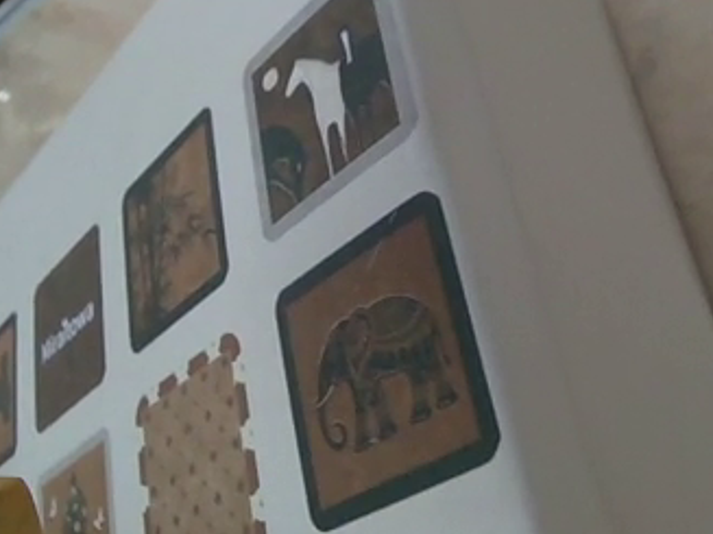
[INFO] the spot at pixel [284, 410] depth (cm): 14.1
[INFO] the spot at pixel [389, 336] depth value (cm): 12.4
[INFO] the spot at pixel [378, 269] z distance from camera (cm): 12.8
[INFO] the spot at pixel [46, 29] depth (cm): 53.4
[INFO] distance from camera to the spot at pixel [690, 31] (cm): 18.6
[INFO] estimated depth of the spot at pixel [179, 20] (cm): 19.3
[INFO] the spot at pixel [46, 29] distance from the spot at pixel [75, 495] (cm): 40.8
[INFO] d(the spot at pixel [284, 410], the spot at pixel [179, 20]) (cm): 9.7
